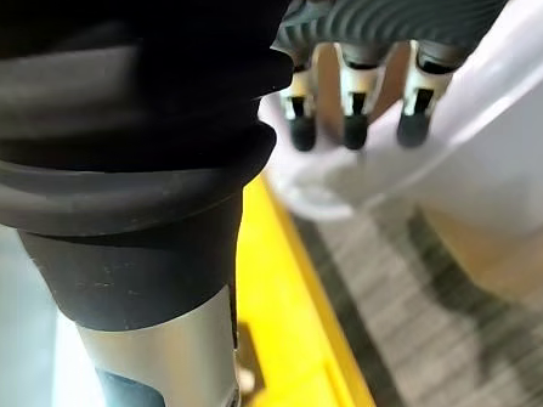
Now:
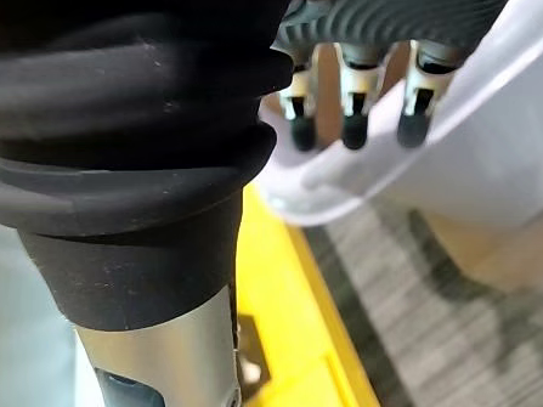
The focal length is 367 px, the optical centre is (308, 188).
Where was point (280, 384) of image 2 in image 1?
[275, 392]
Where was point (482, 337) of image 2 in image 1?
[485, 348]
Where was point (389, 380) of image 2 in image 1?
[386, 392]
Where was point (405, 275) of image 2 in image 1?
[404, 284]
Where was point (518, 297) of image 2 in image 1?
[521, 307]
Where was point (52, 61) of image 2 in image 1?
on the gripper
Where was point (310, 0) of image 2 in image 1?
on the gripper
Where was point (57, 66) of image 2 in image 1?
on the gripper
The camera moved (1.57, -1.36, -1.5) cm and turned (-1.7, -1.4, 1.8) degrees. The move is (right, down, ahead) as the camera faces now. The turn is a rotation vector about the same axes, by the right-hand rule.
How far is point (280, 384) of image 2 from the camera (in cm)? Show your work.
Match in image 1: (275, 392)
Lens distortion: small
Without the rotation = (275, 392) rotated by (1.7, 1.4, -1.8) degrees = (291, 378)
Disparity in x = 291 - 280 = 11 px
Pixels from centre = 291 - 308 = -17 px
Depth = (focal length × move right - pixels from centre × move ahead) / disparity = (367 × 1.57 - (-17) × (-1.5)) / 11 = (576.19 - 25.5) / 11 = 550.69 / 11 = 50.1 cm
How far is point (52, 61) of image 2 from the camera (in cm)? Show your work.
Match in image 1: it moves with the camera, so can't triangulate
Depth ≈ 4.8 cm
